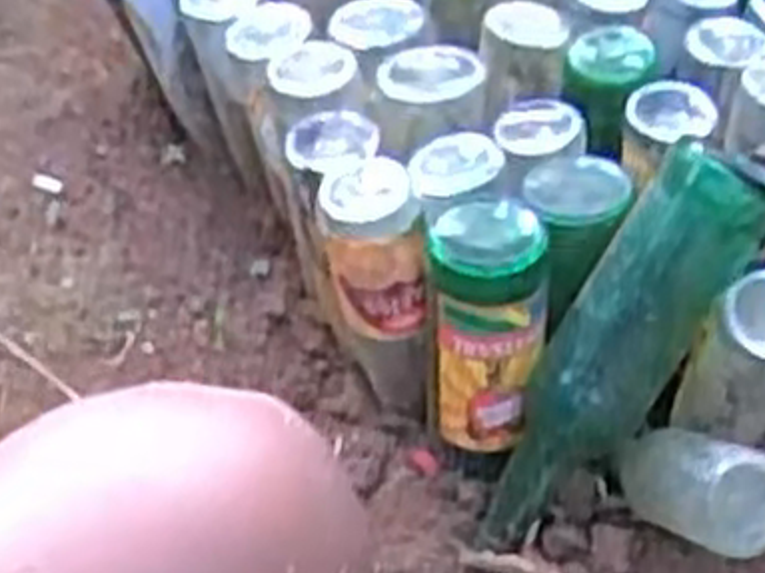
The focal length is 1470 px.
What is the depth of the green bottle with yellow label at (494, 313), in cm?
87.2
